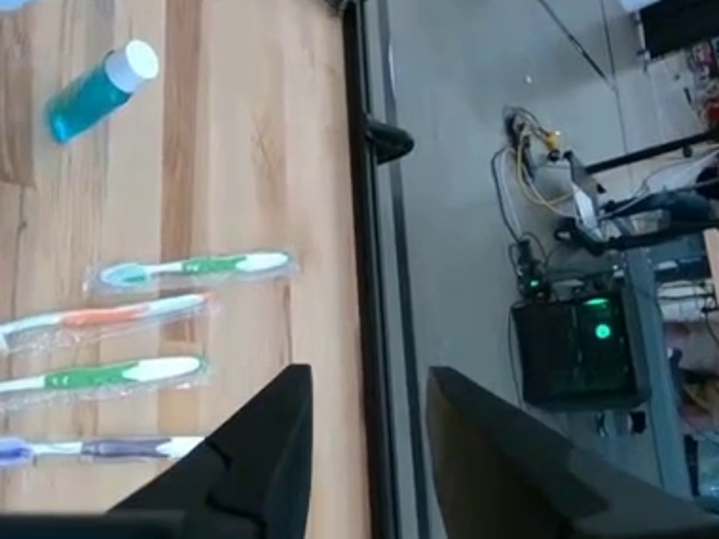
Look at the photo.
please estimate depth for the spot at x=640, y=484 67 millimetres
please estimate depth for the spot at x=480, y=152 3118 millimetres
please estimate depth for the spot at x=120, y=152 413 millimetres
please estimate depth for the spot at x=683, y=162 3482 millimetres
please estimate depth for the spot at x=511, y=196 3305 millimetres
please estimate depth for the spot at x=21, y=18 373 millimetres
